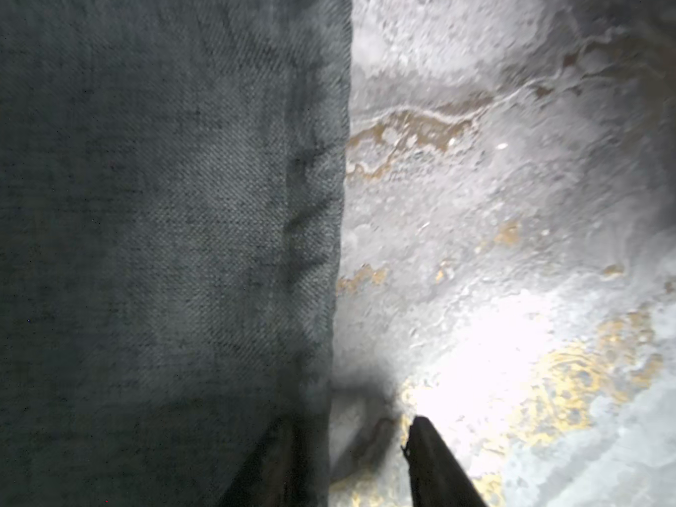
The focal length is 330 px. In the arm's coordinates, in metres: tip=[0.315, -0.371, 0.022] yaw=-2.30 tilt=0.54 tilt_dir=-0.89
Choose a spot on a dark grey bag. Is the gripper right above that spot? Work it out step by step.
Dark grey bag: pixel (118, 114)
Where the gripper would land: (352, 424)
Gap right in the image ≈ -0.067 m
Gap up in the image ≈ 0.087 m
Image right, in the arm's axes = (cos(yaw), sin(yaw)) = (cos(-2.30), sin(-2.30)) = (-0.666, -0.746)
Image up, in the arm's axes = (-sin(yaw), cos(yaw)) = (0.746, -0.666)
Move = gap right × image right + gap up × image up = -0.067 × (-0.666, -0.746) + 0.087 × (0.746, -0.666) = (0.110, -0.008) m
Goal = tip + move = (0.315, -0.371) + (0.110, -0.008) = (0.425, -0.379) m
Length of the move = √(0.110² + (-0.008)²) = 0.110 m
Lined up (within 0.02 m)? 0.110 ≥ 0.02, so no
